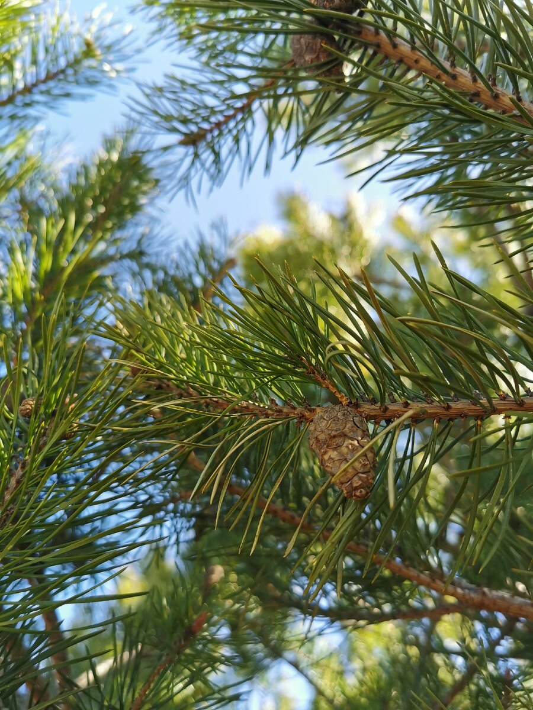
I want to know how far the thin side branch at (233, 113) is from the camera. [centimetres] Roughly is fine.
51 cm
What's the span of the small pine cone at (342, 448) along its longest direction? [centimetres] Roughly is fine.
4 cm
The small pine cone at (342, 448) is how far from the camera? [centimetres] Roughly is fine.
35 cm
